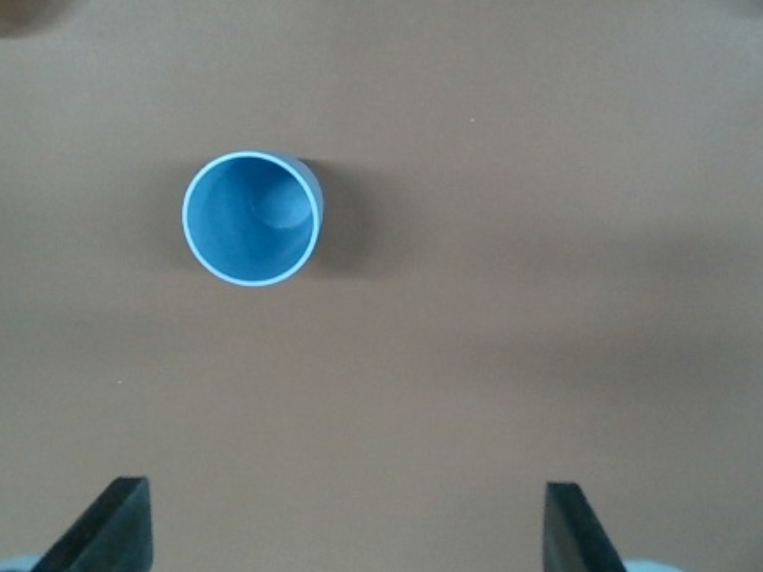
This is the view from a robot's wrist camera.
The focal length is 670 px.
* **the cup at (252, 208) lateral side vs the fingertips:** left
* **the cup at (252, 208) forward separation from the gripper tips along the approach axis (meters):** 0.333
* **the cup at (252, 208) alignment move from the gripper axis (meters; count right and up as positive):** -0.092, 0.055
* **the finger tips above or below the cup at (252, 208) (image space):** below
